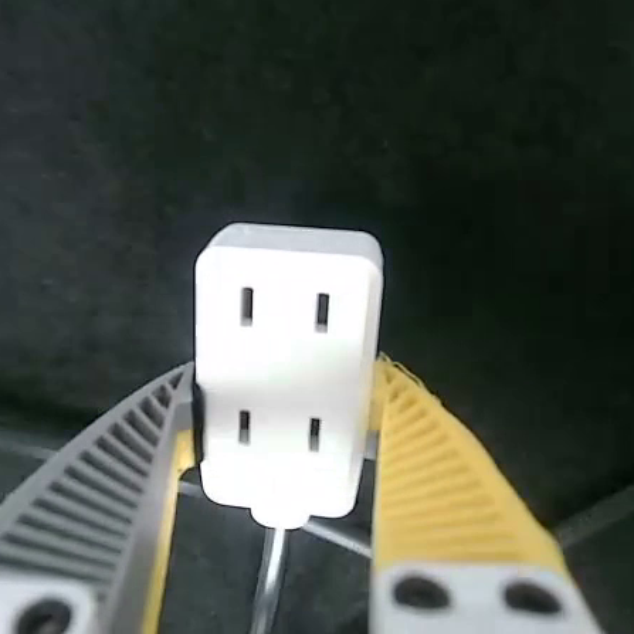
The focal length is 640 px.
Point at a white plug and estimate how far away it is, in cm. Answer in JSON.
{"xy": [288, 297], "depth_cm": 10.6}
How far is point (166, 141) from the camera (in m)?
0.14
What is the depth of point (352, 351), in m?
0.11
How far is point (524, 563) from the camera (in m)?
0.08
